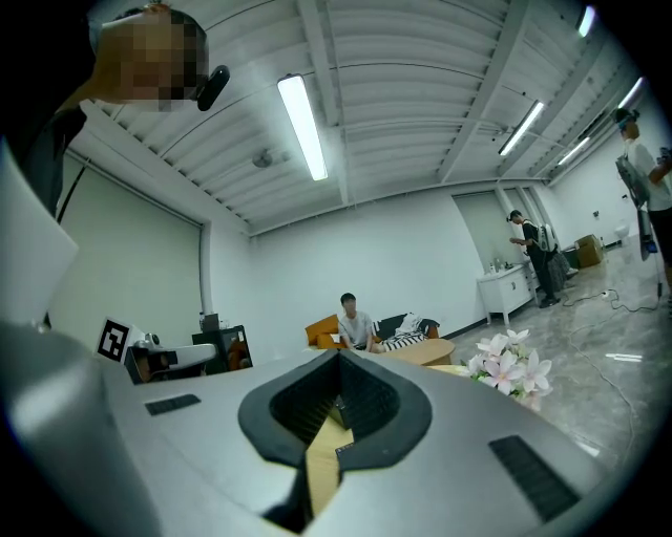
Input: Between the surface at <462, 143> and the surface at <438, 212>, which is further from where the shot was taken?
Output: the surface at <438, 212>
Input: I'd like the distance from the camera to the surface at <393, 157>.
Output: 6.7 ft
Input: How much deeper does the surface at <227, 263> sit in the image than the surface at <202, 260>?
Output: 1.1 ft
Input: From the camera, how far is the surface at <242, 210>?
Output: 7.9 ft
Input: In the actual world, the surface at <202, 260> is how far from the surface at <393, 157>?
Output: 10.4 ft
Input: distance from camera to the surface at <334, 309>?
Output: 8.3 ft
